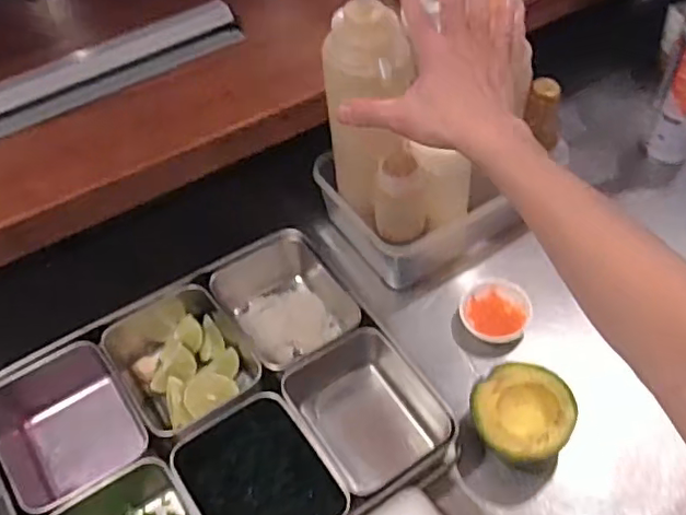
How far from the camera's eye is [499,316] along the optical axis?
64.7 cm

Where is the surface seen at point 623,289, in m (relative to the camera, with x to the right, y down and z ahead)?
(0.162, 0.018, 0.344)

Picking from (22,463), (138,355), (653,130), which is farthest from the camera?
(653,130)

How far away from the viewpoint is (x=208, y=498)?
0.536 m

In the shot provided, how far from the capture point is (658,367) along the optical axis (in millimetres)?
326

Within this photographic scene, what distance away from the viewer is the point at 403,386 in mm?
602

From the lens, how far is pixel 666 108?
749 mm

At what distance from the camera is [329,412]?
0.600 metres

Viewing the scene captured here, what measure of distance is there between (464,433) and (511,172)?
270mm

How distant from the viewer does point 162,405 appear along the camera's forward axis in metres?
0.613

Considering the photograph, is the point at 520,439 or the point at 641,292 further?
the point at 520,439

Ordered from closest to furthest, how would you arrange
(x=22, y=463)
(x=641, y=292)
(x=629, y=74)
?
(x=641, y=292) → (x=22, y=463) → (x=629, y=74)

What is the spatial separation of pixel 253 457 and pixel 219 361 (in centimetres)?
11.3

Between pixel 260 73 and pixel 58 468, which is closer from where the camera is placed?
pixel 58 468

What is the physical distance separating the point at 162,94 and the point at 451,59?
31.7cm

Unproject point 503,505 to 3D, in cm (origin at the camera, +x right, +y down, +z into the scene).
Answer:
(14.6, 22.7, 53.8)

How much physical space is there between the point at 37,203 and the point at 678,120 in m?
0.680

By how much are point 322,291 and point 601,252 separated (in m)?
0.373

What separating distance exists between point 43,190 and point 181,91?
0.528ft

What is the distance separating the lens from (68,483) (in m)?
0.581

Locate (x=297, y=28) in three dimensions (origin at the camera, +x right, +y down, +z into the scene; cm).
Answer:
(-4.1, -22.7, 68.1)

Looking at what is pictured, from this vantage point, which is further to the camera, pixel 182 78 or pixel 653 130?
pixel 653 130

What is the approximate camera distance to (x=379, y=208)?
24.03 inches
